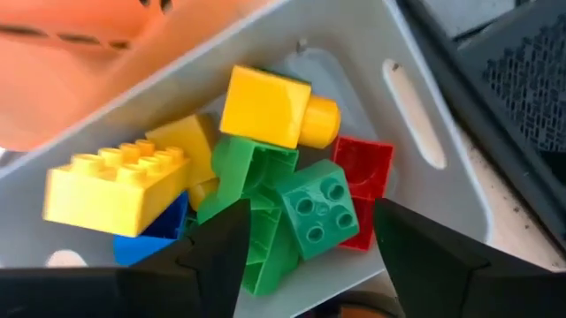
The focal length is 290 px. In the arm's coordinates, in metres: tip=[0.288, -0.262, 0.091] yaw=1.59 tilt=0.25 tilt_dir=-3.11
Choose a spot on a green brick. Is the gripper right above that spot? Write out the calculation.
Green brick: at (313, 191)
Spot straight below the gripper: (307, 195)
Gap right in the image ≈ 0.003 m
Gap up in the image ≈ 0.001 m
Image right, in the arm's axes = (cos(yaw), sin(yaw)) = (cos(1.59), sin(1.59)) = (-0.019, 1.000)
Image up, in the arm's axes = (-sin(yaw), cos(yaw)) = (-1.000, -0.019)
Move = gap right * image right + gap up * image up = 0.003 * (-0.019, 1.000) + 0.001 * (-1.000, -0.019) = (-0.001, 0.003) m
Target = tip + move = (0.288, -0.262) + (-0.001, 0.003) = (0.287, -0.259) m
Length of the move = sqrt((-0.001)^2 + 0.003^2) = 0.003 m
Lined up (within 0.02 m)? 0.003 < 0.02, so yes
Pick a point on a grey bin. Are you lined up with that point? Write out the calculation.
Grey bin: at (327, 41)
Spot straight below the gripper: (307, 195)
Gap right in the image ≈ 0.014 m
Gap up in the image ≈ 0.080 m
Image right, in the arm's axes = (cos(yaw), sin(yaw)) = (cos(1.59), sin(1.59)) = (-0.019, 1.000)
Image up, in the arm's axes = (-sin(yaw), cos(yaw)) = (-1.000, -0.019)
Move = gap right * image right + gap up * image up = 0.014 * (-0.019, 1.000) + 0.080 * (-1.000, -0.019) = (-0.080, 0.012) m
Target = tip + move = (0.288, -0.262) + (-0.080, 0.012) = (0.208, -0.250) m
Length of the move = sqrt((-0.080)^2 + 0.012^2) = 0.081 m
Lined up (within 0.02 m)? 0.081 >= 0.02, so no
